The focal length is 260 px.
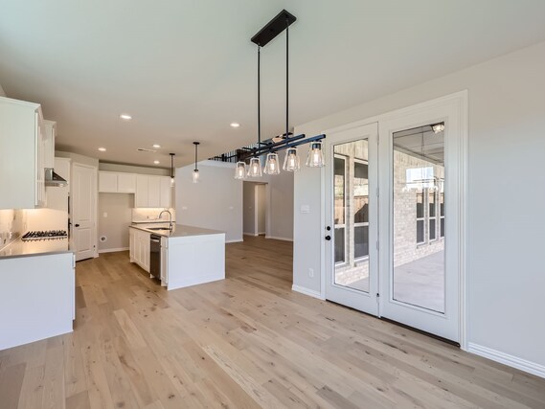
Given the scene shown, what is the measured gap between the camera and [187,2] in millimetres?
1625

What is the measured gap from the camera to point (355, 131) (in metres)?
3.28

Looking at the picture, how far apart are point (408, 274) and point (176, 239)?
3.40 meters

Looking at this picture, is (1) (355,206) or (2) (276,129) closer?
(1) (355,206)

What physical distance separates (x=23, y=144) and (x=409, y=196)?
13.1 ft

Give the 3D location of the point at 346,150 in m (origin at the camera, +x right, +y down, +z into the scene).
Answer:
(1.00, -0.73, 3.46)

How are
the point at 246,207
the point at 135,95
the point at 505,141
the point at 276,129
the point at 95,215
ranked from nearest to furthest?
the point at 505,141 < the point at 135,95 < the point at 276,129 < the point at 95,215 < the point at 246,207

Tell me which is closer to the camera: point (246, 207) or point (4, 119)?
point (4, 119)

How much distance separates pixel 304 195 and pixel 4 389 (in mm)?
3525

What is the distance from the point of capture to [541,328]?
202 cm

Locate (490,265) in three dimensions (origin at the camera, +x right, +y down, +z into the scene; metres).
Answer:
(1.95, 0.55, 2.27)

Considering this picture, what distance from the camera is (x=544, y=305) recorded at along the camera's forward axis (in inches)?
79.0

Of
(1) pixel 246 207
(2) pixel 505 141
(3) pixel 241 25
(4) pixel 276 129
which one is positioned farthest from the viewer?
(1) pixel 246 207

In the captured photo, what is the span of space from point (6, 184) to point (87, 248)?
4.46 metres

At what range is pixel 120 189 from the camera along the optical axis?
7.13 m

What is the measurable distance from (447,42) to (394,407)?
8.83 feet

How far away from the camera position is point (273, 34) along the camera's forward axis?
6.16 feet

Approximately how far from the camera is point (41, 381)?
6.69ft

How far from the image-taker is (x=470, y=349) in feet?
7.72

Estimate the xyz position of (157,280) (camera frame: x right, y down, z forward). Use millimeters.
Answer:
(-2101, 1386, 4728)

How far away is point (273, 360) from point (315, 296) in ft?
5.33

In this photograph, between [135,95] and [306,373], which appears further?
[135,95]

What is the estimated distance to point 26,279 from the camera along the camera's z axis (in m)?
2.63
